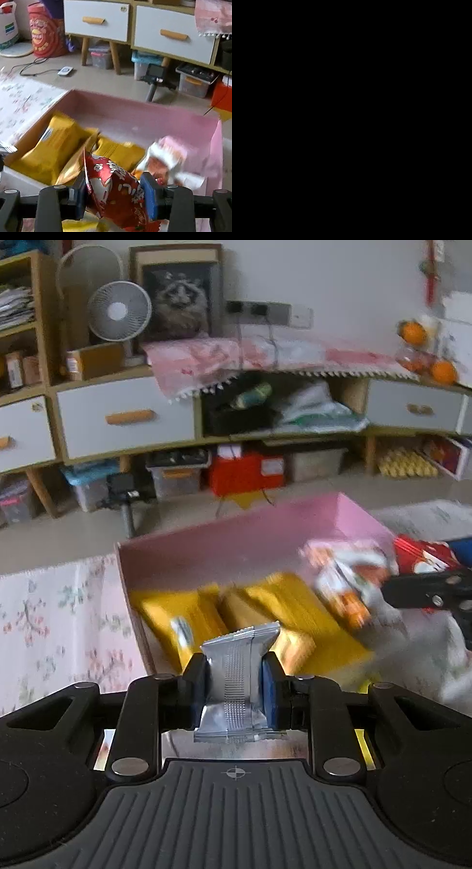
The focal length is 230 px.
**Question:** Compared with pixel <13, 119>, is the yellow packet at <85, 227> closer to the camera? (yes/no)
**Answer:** Yes.

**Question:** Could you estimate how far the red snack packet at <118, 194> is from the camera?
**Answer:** 118 millimeters.

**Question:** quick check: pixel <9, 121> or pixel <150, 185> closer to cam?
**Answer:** Pixel <150, 185>.

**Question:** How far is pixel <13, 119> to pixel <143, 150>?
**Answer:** 243 millimeters.

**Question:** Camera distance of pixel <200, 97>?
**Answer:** 1056 millimeters.

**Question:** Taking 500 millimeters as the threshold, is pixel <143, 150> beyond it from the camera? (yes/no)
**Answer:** No.

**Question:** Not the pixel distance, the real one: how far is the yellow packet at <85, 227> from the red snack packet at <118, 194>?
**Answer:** 111 millimeters.

